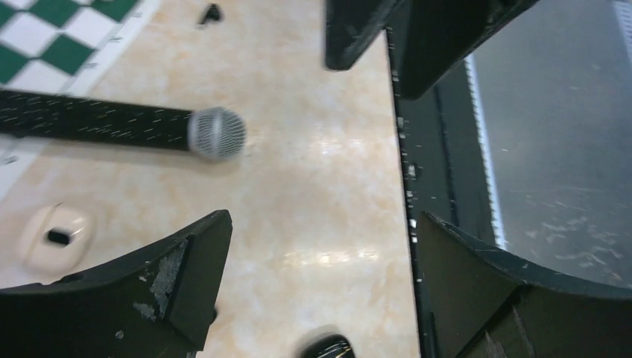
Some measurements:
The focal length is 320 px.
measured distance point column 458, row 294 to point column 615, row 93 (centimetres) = 63.9
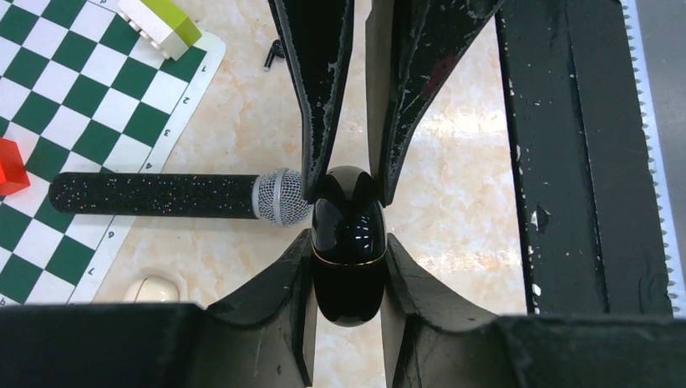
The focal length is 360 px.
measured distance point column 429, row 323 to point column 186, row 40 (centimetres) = 38.4
